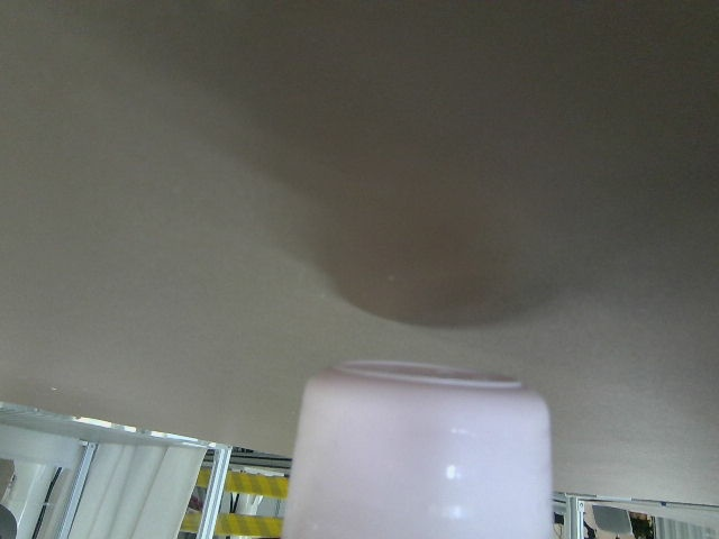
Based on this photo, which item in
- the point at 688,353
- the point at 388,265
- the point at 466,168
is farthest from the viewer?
the point at 688,353

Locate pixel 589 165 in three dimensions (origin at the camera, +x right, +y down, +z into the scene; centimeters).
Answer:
(3.2, -1.5, 7.4)

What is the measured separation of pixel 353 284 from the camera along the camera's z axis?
5.03 inches

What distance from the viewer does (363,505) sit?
86 millimetres

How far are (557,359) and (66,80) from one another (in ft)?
0.48

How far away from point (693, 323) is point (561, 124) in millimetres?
82

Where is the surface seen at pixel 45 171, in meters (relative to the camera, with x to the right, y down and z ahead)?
(-0.058, -0.019, 0.096)

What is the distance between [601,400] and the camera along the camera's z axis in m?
0.20

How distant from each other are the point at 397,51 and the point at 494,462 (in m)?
0.07

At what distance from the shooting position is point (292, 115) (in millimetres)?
72

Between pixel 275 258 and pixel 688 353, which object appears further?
pixel 688 353

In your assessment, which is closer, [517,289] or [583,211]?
[583,211]

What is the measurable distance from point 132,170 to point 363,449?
0.207ft

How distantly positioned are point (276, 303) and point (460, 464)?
0.08 m

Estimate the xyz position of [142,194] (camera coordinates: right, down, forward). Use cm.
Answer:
(-4.2, -1.5, 10.0)

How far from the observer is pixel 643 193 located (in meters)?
0.08

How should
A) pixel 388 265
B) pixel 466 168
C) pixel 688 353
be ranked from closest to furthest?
pixel 466 168 → pixel 388 265 → pixel 688 353

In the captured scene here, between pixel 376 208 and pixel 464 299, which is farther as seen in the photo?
pixel 464 299

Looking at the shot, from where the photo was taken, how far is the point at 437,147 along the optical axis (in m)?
0.07

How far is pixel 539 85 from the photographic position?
0.06 metres

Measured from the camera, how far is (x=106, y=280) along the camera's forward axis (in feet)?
0.49

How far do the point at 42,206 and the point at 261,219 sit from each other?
0.05 m

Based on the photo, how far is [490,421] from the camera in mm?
92
